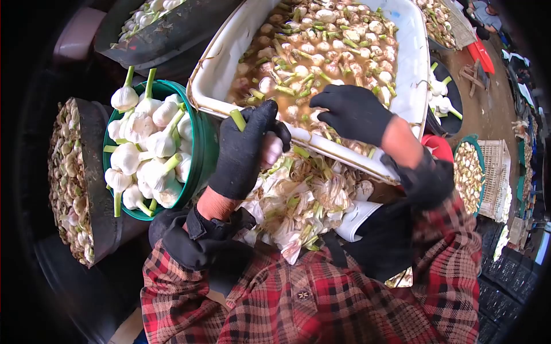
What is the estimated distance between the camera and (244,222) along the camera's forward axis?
0.798ft

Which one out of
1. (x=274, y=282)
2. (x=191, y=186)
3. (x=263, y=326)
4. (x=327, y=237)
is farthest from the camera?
(x=327, y=237)

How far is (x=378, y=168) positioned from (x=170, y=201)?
426 millimetres

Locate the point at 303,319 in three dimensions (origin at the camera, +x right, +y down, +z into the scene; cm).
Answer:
(1.8, 15.6, 14.7)

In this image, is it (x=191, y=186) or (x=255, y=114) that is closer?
(x=255, y=114)

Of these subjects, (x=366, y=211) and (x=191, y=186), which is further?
(x=366, y=211)

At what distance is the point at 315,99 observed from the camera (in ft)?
0.799

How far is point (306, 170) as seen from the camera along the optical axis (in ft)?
1.429

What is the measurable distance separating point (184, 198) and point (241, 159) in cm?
19.2

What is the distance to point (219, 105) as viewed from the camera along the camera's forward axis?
10.97 inches

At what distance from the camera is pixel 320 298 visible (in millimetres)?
191

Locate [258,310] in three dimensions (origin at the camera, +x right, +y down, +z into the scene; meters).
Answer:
(-0.039, 0.177, 0.184)

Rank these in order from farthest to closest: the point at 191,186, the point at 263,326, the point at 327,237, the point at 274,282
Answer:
the point at 327,237, the point at 191,186, the point at 274,282, the point at 263,326

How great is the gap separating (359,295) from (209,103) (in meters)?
0.379

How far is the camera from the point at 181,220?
209 millimetres

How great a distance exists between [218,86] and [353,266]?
516 millimetres

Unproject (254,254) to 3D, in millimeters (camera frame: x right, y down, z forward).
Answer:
(-73, 170, 357)

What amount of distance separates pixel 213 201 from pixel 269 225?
8.63 inches

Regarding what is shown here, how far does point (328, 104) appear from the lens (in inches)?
8.76

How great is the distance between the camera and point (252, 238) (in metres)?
0.463

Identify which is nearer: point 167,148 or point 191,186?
point 167,148

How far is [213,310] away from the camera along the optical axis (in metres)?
0.184

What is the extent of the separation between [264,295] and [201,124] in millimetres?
309
